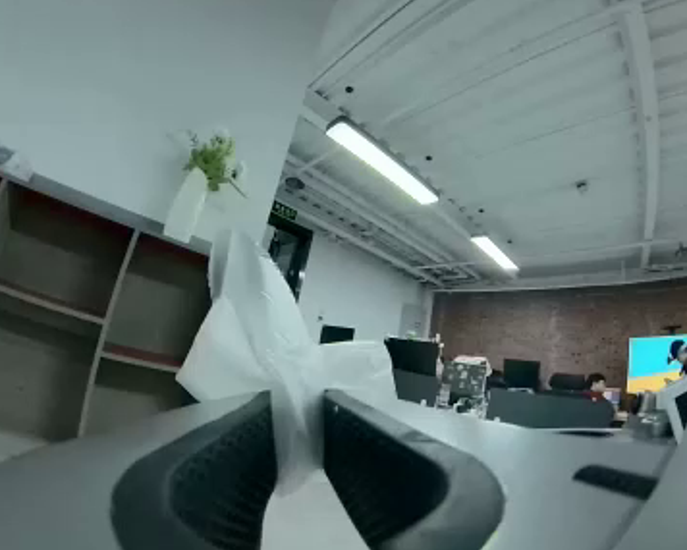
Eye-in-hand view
How far does pixel (433, 253) lie from the point of view of this shot? Around 4416 millimetres.
Checking: how far is pixel (91, 120) from my camera right now? Around 522 millimetres.
Which one is more distant from the lens: pixel (396, 496) or pixel (415, 165)? Pixel (415, 165).
From the camera's point of view, is pixel (222, 417) more than 41 millimetres away? Yes or no? Yes.
Give an estimate of the distance between pixel (329, 207) and pixel (415, 165). Around 1515 millimetres.
Give me the range from the camera to pixel (330, 429). Around 103 millimetres.
What's the range from the camera to pixel (329, 207)? Around 3865 millimetres.
